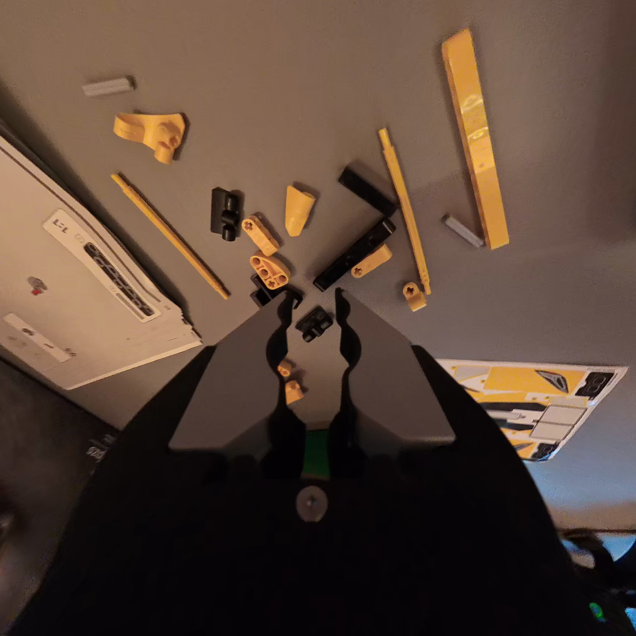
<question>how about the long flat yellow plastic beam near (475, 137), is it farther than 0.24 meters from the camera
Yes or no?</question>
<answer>No.</answer>
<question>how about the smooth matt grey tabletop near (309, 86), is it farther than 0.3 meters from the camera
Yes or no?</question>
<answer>No.</answer>
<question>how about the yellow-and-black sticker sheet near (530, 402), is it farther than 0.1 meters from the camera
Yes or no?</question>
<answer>Yes.</answer>
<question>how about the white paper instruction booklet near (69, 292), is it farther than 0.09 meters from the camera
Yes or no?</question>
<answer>Yes.</answer>
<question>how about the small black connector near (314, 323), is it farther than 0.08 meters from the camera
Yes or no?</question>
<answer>Yes.</answer>
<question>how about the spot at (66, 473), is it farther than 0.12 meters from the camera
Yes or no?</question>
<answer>Yes.</answer>
